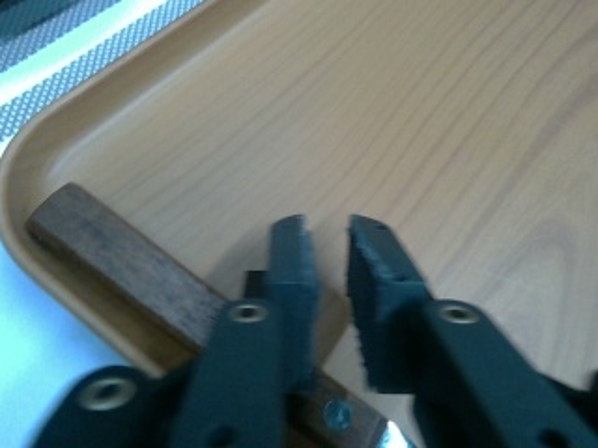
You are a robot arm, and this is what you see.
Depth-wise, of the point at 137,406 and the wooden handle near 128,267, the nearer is the point at 137,406.
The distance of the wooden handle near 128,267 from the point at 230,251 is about 28 millimetres.
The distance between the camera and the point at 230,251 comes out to 114 millimetres.
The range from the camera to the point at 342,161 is 134 millimetres.
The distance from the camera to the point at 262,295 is 77 millimetres.
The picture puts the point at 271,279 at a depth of 75 millimetres.
